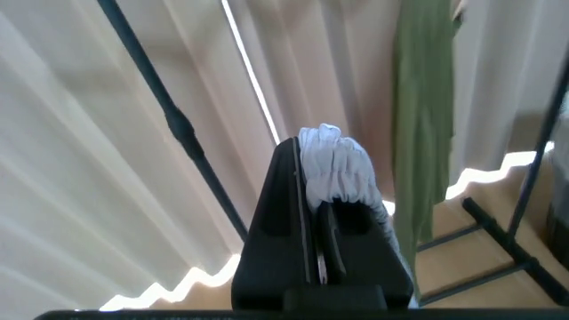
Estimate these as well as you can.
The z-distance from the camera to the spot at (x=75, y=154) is twenty-five inches.
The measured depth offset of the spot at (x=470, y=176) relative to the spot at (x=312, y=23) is sixteen inches.
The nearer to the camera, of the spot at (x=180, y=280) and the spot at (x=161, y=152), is the spot at (x=161, y=152).
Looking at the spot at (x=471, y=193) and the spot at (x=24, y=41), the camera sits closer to the spot at (x=24, y=41).
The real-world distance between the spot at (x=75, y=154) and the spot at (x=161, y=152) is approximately seven inches.
